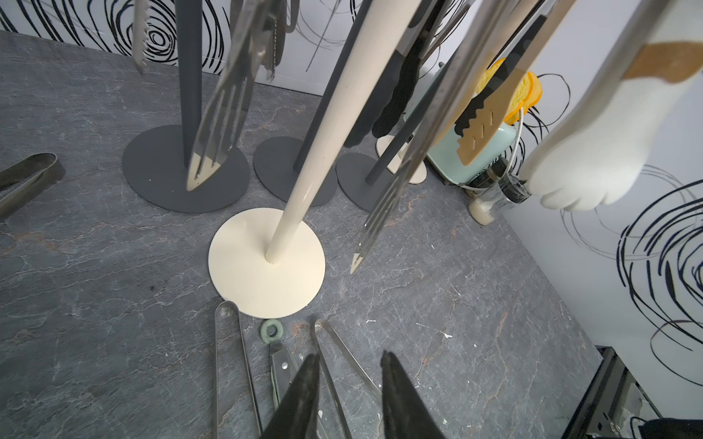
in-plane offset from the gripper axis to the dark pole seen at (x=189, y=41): Left: 5 inches; up: 5 inches.
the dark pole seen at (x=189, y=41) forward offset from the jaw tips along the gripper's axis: 7 inches.
